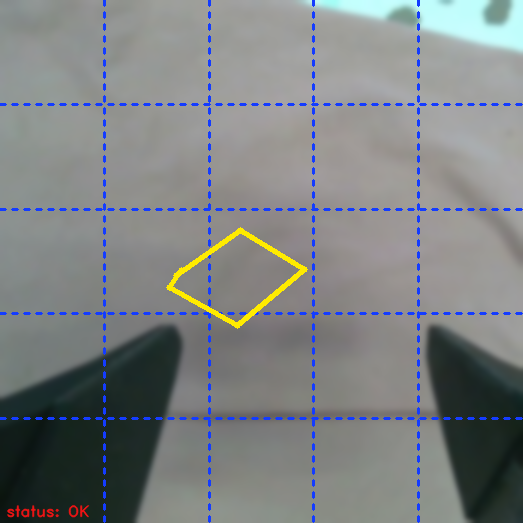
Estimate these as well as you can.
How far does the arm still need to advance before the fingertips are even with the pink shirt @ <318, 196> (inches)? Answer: 3.6 inches
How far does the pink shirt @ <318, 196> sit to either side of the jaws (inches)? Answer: 0.2 inches right
